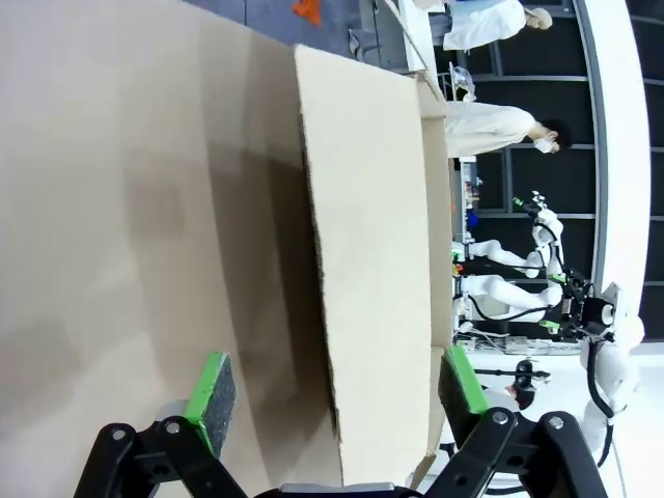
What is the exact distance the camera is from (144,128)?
0.160 metres

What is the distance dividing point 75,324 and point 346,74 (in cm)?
18.7

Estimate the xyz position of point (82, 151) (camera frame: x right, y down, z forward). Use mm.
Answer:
(-104, -43, 129)

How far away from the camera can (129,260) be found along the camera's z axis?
0.154 meters

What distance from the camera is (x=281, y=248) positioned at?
27.5cm

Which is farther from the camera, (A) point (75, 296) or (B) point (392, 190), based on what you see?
(B) point (392, 190)

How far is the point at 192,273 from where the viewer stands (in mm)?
193

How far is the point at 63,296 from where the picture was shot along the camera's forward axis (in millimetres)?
122

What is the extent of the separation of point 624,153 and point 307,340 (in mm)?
4668

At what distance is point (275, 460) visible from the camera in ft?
0.847

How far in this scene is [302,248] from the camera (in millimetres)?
304

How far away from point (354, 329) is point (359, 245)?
4.9 centimetres

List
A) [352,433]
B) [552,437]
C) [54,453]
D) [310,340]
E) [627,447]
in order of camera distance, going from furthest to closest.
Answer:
[627,447] > [310,340] > [352,433] > [54,453] > [552,437]

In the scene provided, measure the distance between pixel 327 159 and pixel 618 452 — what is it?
12.889 feet

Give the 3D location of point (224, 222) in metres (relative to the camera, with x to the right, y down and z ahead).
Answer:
(-0.064, -0.019, 0.217)

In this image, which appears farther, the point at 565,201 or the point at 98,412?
the point at 565,201

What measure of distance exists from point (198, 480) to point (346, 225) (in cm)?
15.2

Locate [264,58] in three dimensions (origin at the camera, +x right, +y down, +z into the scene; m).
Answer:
(-0.050, -0.146, 0.251)

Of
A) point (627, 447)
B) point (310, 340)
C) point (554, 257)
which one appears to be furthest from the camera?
point (627, 447)

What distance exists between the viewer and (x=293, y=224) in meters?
0.290

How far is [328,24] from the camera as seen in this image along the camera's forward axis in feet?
7.223

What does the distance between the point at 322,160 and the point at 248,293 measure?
101 millimetres

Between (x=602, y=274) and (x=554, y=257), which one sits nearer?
(x=554, y=257)
